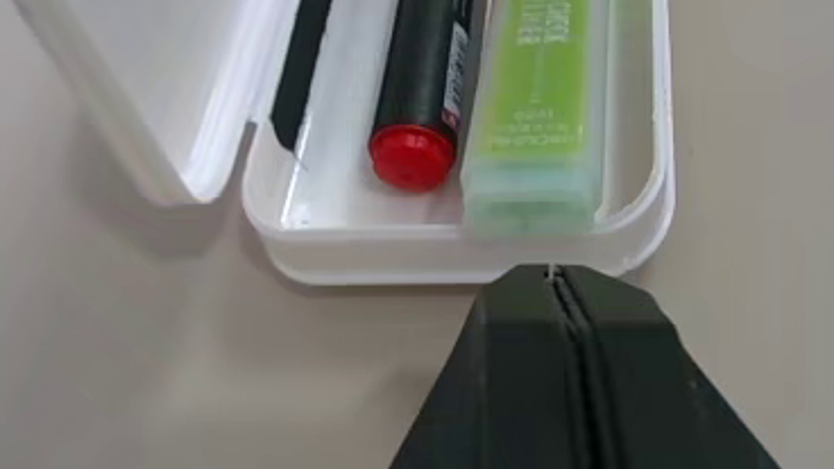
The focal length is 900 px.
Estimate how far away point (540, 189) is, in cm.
16.4
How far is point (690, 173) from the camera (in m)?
0.189
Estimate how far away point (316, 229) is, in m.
0.171
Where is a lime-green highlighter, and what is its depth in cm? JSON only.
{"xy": [533, 155], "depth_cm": 16.8}
